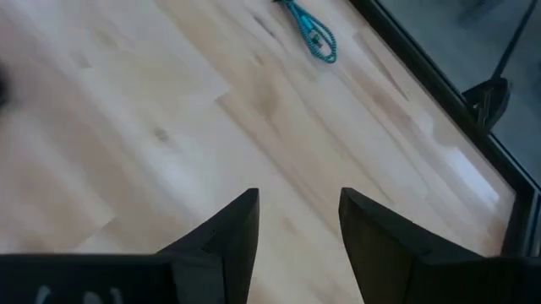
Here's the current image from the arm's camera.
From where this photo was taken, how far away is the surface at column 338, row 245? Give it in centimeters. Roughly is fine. It's roughly 23 centimeters from the lens.
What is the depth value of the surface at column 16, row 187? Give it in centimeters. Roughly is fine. Looks like 16 centimeters.
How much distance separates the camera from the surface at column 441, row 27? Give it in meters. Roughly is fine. 2.01 meters, roughly.
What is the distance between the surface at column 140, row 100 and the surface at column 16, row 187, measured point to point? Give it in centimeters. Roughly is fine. Just about 9 centimeters.
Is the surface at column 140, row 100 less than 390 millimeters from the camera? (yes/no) yes
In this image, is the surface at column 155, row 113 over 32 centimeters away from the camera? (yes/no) no
